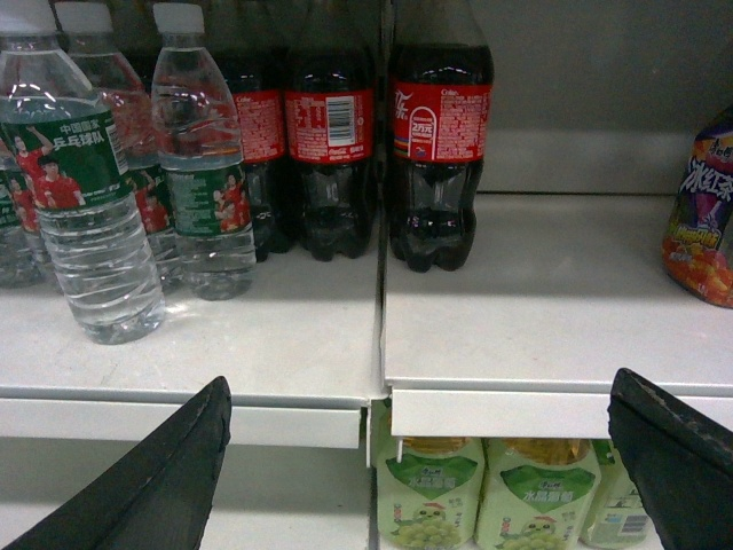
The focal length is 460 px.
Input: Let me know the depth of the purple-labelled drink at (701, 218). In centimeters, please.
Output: about 37.1 cm
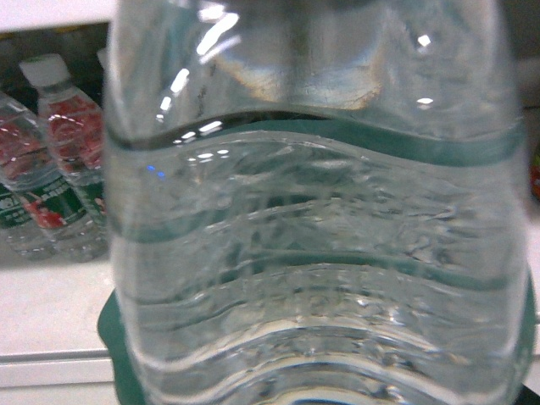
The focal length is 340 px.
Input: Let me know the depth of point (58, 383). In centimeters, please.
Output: about 33.5 cm
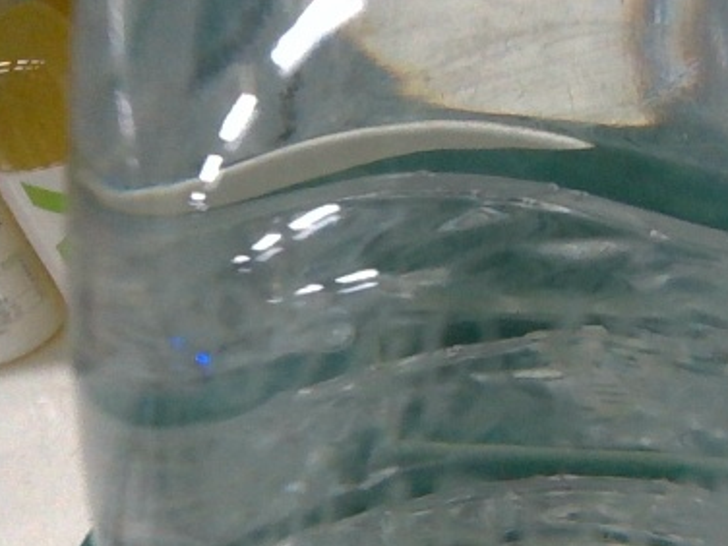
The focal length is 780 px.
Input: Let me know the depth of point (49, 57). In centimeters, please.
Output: about 34.6 cm
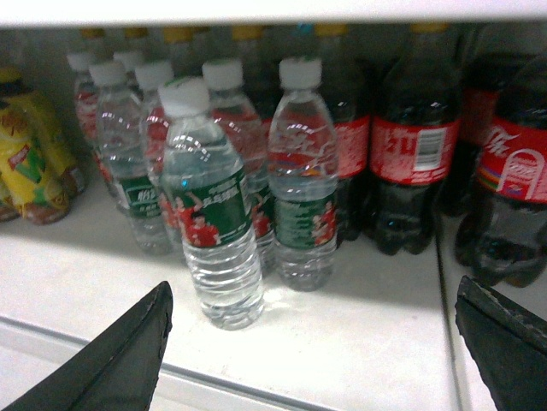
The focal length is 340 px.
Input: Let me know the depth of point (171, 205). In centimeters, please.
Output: about 25.5 cm
